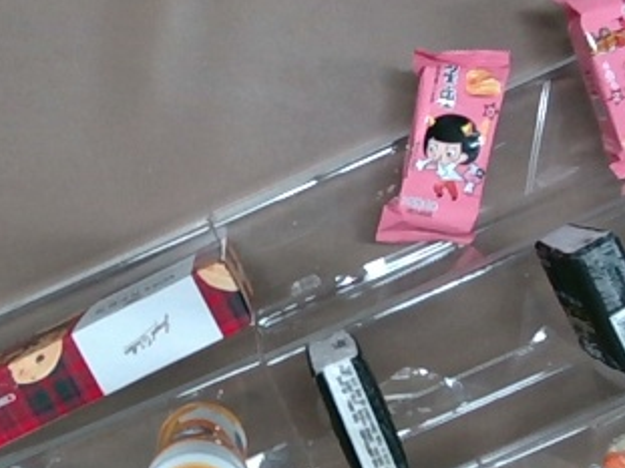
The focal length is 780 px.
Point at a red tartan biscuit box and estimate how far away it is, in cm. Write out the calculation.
Location: (189, 304)
Edges: (33, 340), (68, 410)
Apparent size = √((68 - 33)² + (410 - 340)²) = 78 px
Real size ≈ 4.3 cm
Depth = focal length × real size / apparent size = 780 × 4.3 / 78 = 43.0 cm
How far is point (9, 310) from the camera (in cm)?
53.0
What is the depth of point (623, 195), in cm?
51.3
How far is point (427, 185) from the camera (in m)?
0.456
